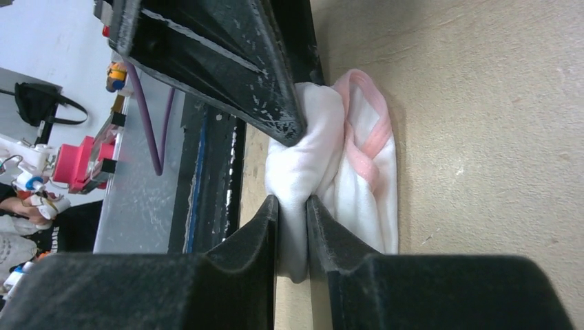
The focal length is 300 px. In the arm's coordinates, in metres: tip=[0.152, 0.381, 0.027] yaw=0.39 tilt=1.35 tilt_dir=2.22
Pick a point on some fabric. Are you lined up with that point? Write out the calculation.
Fabric: pixel (337, 166)
Going straight down, the gripper lands at: (323, 206)
Gap right in the picture ≈ 0.020 m
Gap up in the picture ≈ 0.014 m
Picture right, in the arm's axes = (cos(yaw), sin(yaw)) = (cos(0.39), sin(0.39)) = (0.925, 0.380)
Picture up, in the arm's axes = (-sin(yaw), cos(yaw)) = (-0.380, 0.925)
Move = gap right × picture right + gap up × picture up = 0.020 × (0.925, 0.380) + 0.014 × (-0.380, 0.925) = (0.013, 0.021) m
Goal = tip + move = (0.152, 0.381) + (0.013, 0.021) = (0.165, 0.402) m
Distance to move = √(0.013² + 0.021²) = 0.025 m
Lined up (within 0.02 m)? 0.025 ≥ 0.02, so no
